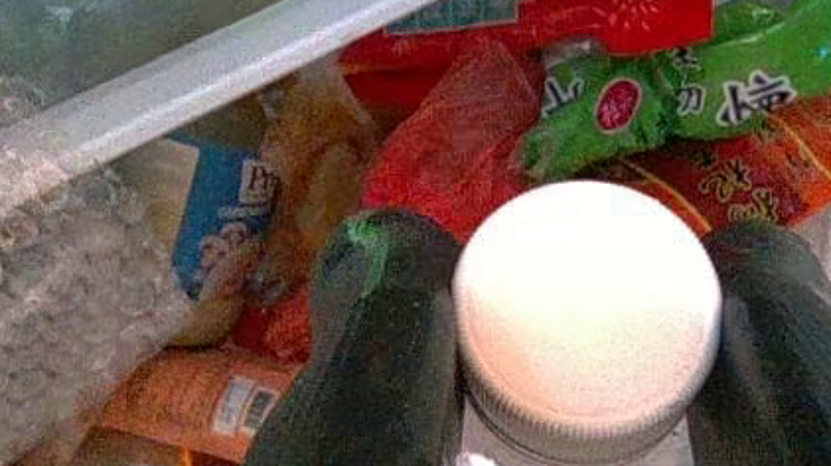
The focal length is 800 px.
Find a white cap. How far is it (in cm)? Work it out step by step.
Location: (587, 293)
Endpoints: (588, 182), (588, 463)
Apparent size = 463 − 182 = 281 px
True size ≈ 3.0 cm
Distance from the camera = focal length × true size / apparent size = 800 × 3.0 / 281 = 8.5 cm
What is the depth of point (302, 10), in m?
0.264
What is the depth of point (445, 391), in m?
0.069
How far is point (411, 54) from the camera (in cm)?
37.6
